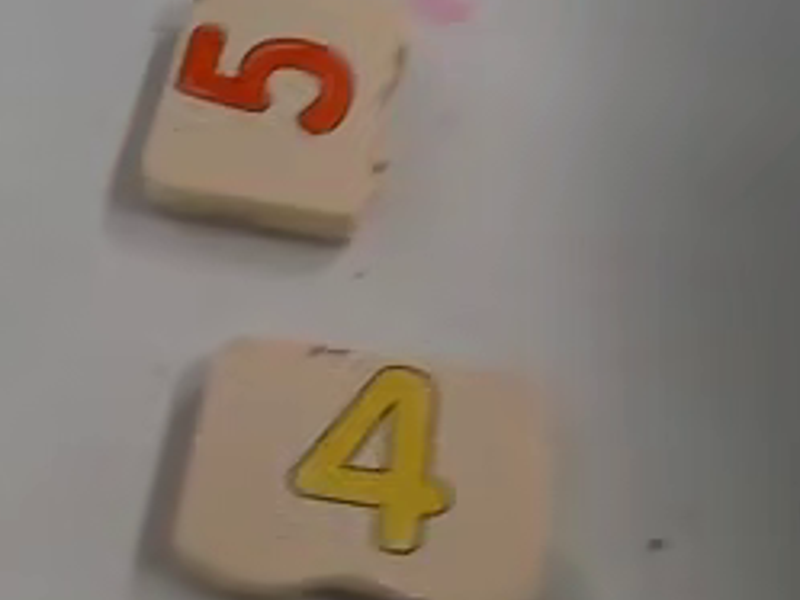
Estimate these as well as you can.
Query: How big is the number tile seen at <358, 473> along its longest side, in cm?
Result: 3.6
